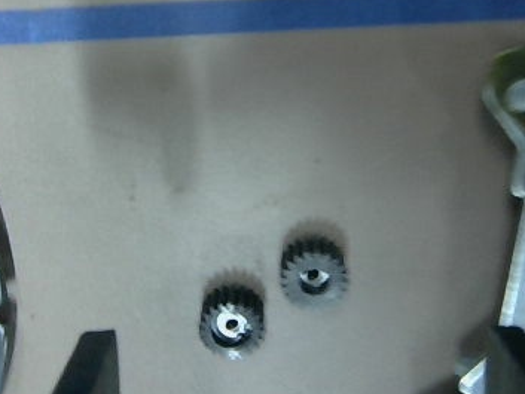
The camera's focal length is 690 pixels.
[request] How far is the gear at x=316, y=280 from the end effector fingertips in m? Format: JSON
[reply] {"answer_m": 0.062}
